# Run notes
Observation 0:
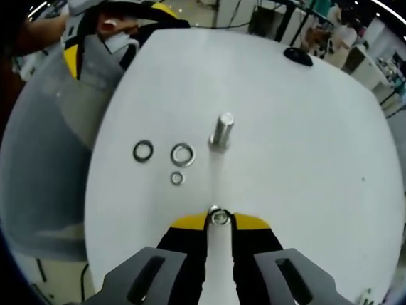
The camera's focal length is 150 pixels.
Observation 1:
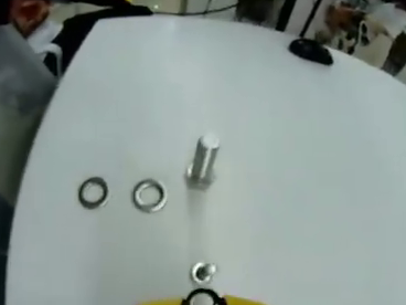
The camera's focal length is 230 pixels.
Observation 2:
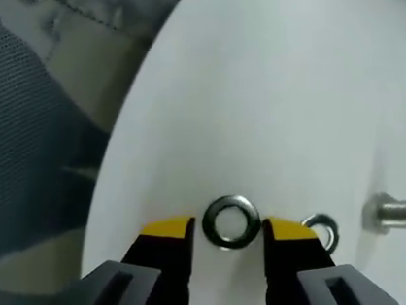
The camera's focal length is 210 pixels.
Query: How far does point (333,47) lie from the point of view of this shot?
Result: 143 mm
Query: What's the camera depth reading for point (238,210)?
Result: 126 mm
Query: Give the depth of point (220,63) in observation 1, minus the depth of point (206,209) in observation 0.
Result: 183 mm
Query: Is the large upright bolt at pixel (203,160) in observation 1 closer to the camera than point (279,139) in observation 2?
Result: No
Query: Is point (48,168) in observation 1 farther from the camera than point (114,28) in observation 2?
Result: Yes
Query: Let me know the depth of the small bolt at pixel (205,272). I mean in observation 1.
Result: 196 mm
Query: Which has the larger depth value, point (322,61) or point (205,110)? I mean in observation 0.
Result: Point (322,61)
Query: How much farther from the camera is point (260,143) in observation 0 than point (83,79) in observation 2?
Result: 62 mm
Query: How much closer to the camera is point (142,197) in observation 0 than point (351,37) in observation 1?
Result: 1441 mm
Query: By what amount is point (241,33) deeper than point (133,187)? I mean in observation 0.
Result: 172 mm
